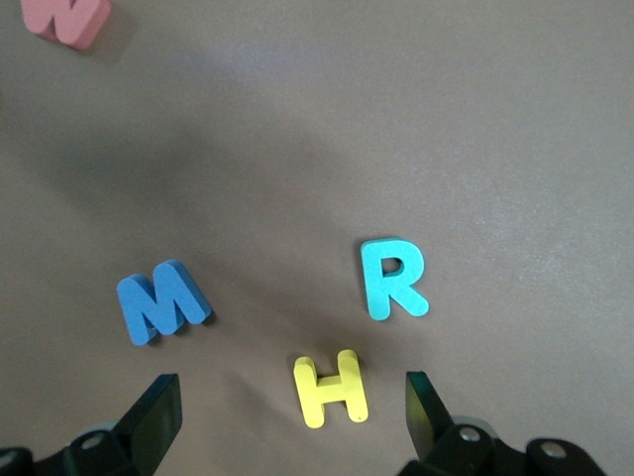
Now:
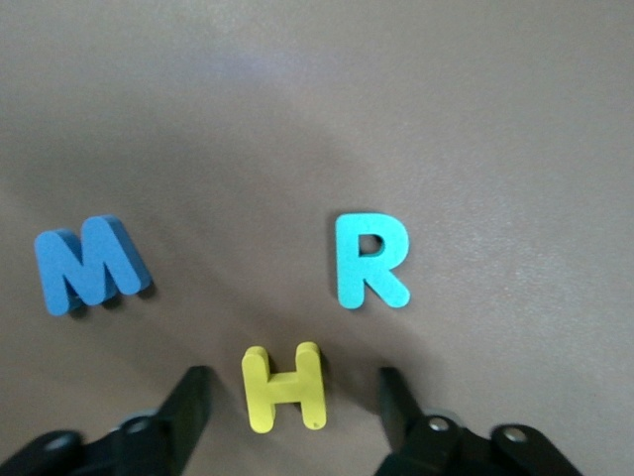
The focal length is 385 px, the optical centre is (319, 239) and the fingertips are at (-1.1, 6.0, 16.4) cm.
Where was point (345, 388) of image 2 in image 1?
[382, 385]
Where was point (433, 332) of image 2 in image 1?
[452, 333]
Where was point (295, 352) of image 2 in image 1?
[337, 359]
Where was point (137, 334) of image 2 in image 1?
[204, 355]
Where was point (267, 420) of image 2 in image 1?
[319, 417]
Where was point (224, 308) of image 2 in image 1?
[274, 328]
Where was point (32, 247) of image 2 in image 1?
[115, 292]
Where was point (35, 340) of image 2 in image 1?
[123, 366]
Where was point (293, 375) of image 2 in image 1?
[337, 378]
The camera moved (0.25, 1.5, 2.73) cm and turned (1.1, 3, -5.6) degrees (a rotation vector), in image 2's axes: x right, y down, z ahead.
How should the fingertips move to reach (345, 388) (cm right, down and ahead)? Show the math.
Match in image 1: (382, 385)
Lens distortion: small
With the camera's turn undone = (382, 385) rotated by (-1.1, -3, 5.6) degrees = (347, 397)
Disparity in y = 397 - 388 = 9 px, too small to triangulate
Depth by eye ≈ 14.9 cm
Right of the camera = (x - centre x) * depth / focal length = (345 - 319) * 14.9 / 385 = 1.0 cm
Down from the camera = (y - centre y) * depth / focal length = (388 - 239) * 14.9 / 385 = 5.8 cm
From the fingertips = (right, down, depth) - fingertips = (1.0, 5.8, 14.9) - (-1.1, 6.0, 16.4) = (2.1, -0.2, -1.5) cm
Would the fingertips close on that exact spot? maybe
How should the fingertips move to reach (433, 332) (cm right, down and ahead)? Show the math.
Match in image 1: (452, 333)
Lens distortion: small
With the camera's turn undone = (452, 333) rotated by (-1.1, -3, 5.6) degrees = (420, 351)
Disparity in y = 351 - 332 = 19 px
Pixels from centre = 351 - 239 = 112 px
Depth = (focal length * move down - pixels from centre * move ahead) / disparity = (385 * 1.5 - 112 * 2.73) / 19 = (577.5 - 305.76) / 19 = 271.74 / 19 = 14.3 cm
Right of the camera = (x - centre x) * depth / focal length = (433 - 319) * 14.3 / 385 = 4.2 cm
Down from the camera = (y - centre y) * depth / focal length = (332 - 239) * 14.3 / 385 = 3.5 cm
From the fingertips = (right, down, depth) - fingertips = (4.2, 3.5, 14.3) - (-1.1, 6.0, 16.4) = (5.3, -2.5, -2.1) cm
Would the fingertips close on that exact spot? no
